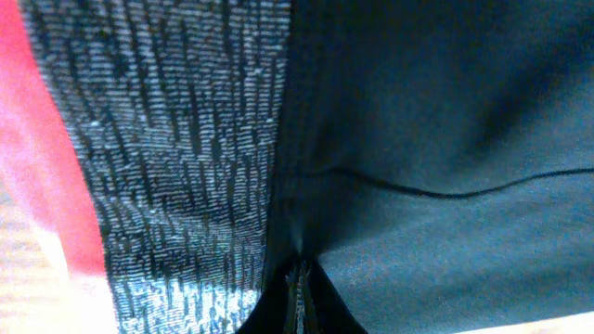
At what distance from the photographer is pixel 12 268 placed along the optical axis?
8.1cm

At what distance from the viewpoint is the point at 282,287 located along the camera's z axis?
7.3 cm

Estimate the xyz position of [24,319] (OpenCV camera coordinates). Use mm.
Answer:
(-85, 47, 92)

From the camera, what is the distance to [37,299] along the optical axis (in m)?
0.089

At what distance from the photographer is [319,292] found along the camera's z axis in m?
0.069

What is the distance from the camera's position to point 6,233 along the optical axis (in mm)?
76

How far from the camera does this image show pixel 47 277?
0.283ft

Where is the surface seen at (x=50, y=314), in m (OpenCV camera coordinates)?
(-0.078, 0.046, 0.093)

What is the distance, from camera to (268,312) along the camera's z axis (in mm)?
61

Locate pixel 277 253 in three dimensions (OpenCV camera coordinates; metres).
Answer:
(-0.007, 0.028, 0.100)

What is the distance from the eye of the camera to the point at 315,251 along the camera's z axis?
101 mm

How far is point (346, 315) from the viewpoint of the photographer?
5.9 centimetres
